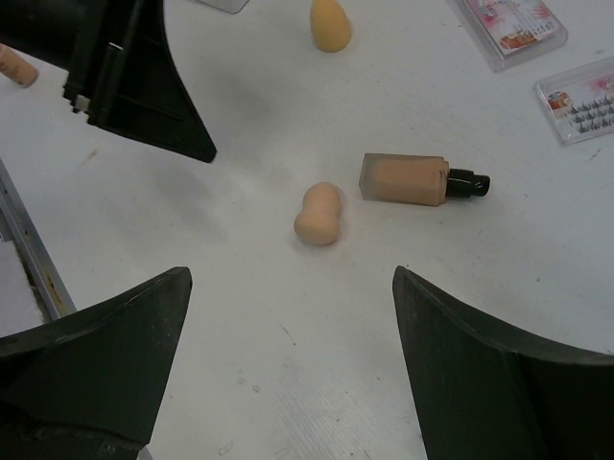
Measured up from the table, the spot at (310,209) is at 1.3 inches.
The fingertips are 6.7 inches off the table.
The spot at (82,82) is 7.1 inches above the table.
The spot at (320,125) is 0.0 inches above the table.
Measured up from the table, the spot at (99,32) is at 7.4 inches.
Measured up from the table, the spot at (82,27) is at 7.6 inches.
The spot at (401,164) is 1.2 inches above the table.
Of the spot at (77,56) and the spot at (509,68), the spot at (509,68) is lower.
